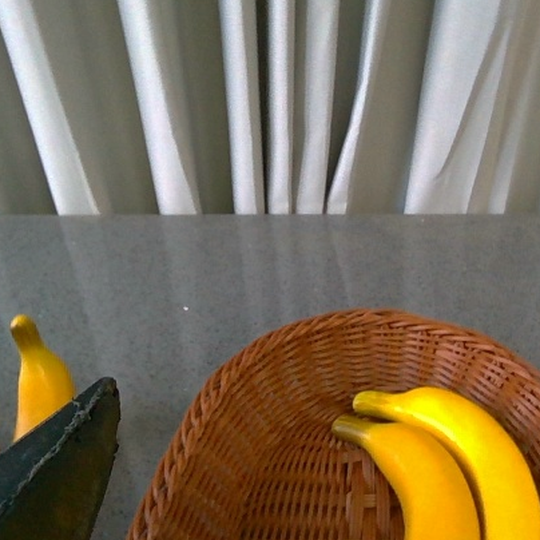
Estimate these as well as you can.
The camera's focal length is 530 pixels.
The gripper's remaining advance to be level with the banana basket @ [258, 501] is 0.139 m.
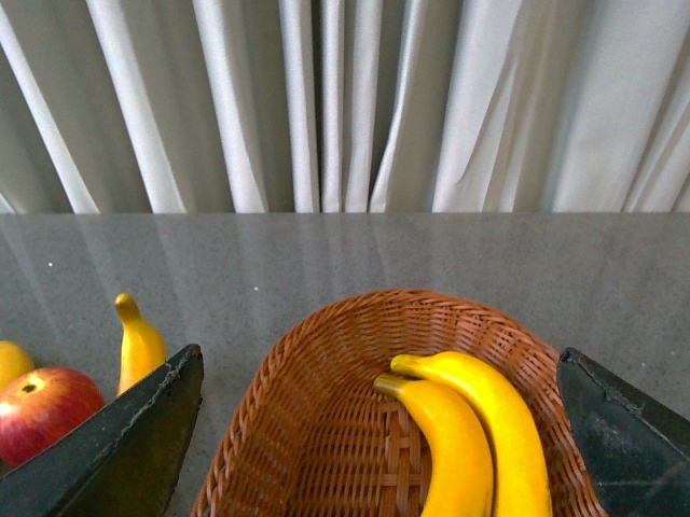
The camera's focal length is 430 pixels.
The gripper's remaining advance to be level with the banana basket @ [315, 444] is 0.140 m.
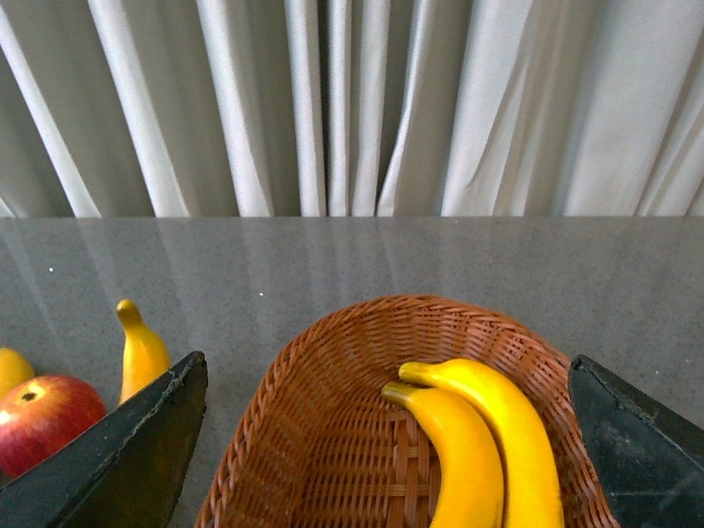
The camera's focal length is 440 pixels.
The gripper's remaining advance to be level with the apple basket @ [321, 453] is 0.139 m.
